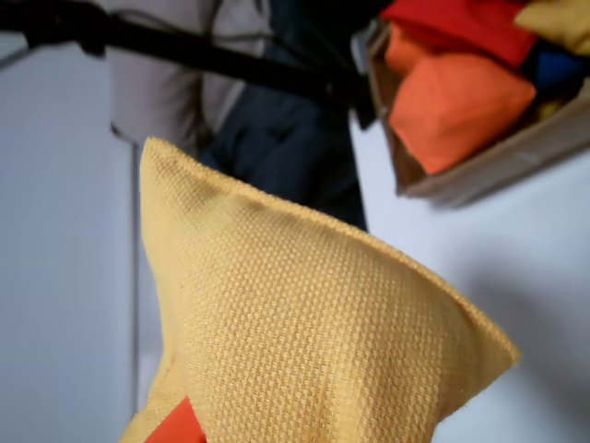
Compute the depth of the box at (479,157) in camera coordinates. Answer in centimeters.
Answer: 20.1 cm
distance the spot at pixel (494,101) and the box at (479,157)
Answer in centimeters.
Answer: 3.3 cm
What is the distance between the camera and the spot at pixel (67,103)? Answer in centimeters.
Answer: 114.5 cm
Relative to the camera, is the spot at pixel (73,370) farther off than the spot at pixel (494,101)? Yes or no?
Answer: Yes
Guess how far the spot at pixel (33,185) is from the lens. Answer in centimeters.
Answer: 108.9 cm
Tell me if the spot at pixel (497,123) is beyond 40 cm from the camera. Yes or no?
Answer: No
